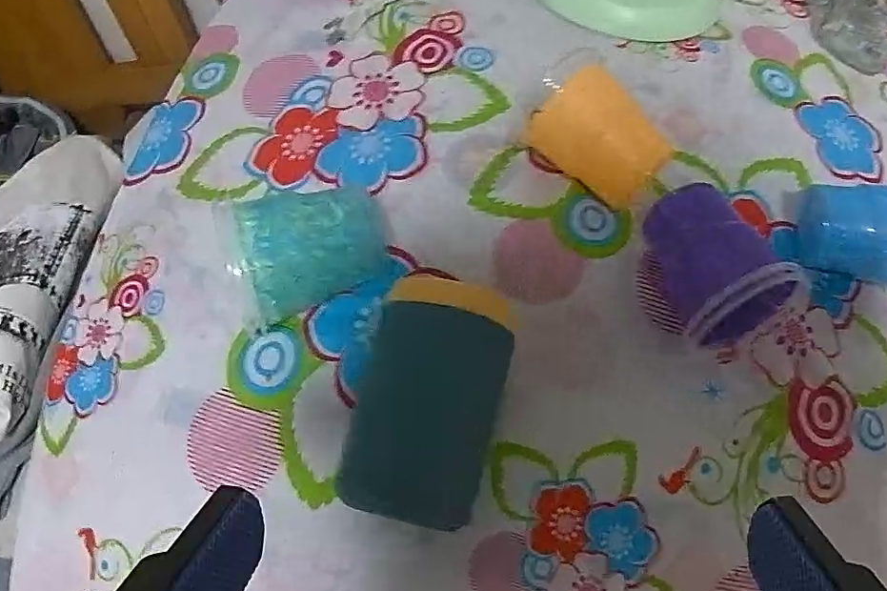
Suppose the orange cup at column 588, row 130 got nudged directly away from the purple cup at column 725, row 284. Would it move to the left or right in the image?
left
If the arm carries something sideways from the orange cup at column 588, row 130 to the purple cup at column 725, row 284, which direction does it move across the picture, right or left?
right
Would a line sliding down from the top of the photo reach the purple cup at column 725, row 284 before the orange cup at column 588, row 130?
no
